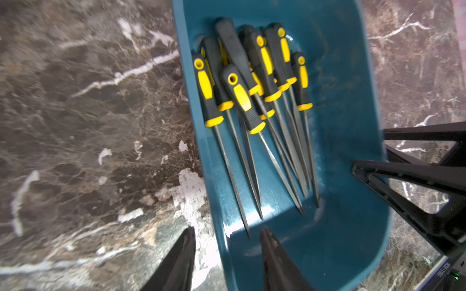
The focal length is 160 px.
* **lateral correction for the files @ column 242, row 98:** Right.
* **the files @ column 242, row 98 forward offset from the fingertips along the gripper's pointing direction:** 8 centimetres.
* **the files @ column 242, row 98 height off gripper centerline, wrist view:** Up 6 centimetres.
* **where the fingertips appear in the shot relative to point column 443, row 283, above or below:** Above.
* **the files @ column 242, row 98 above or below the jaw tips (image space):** Above.
